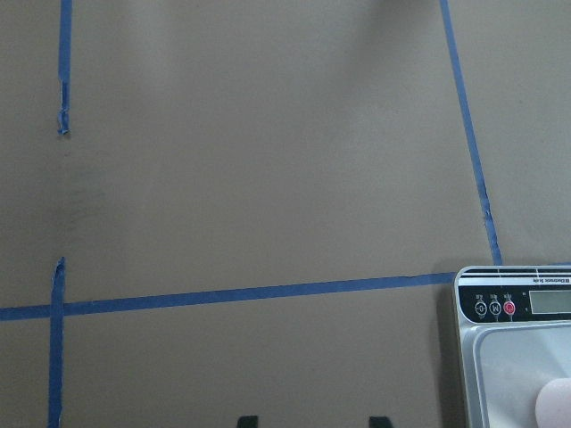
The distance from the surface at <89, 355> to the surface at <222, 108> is 24.1 centimeters.
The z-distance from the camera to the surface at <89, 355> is 32.4 centimeters.
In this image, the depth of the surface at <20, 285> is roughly 32.5 centimeters.
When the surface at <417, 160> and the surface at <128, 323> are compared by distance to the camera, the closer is the surface at <128, 323>.
